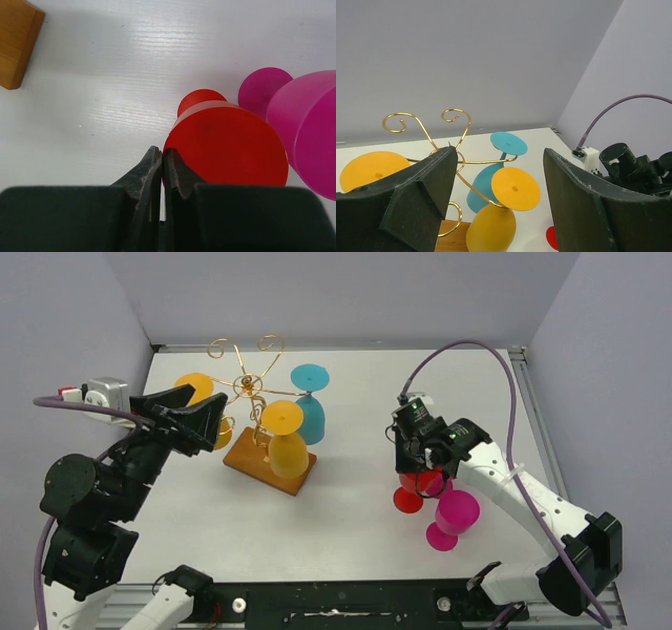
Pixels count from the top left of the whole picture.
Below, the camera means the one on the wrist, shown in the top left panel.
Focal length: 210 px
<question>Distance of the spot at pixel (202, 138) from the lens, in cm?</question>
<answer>Somewhere near 13.5 cm.</answer>
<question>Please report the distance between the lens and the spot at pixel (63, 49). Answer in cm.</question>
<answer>28.9 cm.</answer>
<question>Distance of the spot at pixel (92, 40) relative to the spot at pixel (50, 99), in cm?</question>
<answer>Close to 11.4 cm.</answer>
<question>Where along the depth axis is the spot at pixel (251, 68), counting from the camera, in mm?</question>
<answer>270 mm, roughly.</answer>
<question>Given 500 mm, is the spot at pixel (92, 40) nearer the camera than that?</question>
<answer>yep</answer>
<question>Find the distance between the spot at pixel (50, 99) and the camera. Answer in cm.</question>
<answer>The depth is 31.3 cm.</answer>
